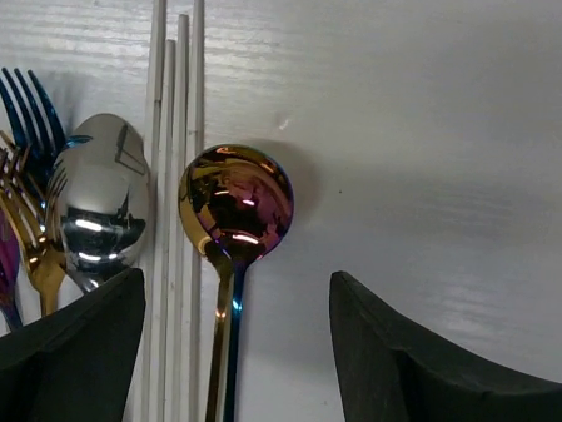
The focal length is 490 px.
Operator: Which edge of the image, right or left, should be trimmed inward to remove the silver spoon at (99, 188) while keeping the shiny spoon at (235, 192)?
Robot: left
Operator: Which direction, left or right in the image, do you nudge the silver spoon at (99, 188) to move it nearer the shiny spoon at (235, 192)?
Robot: right
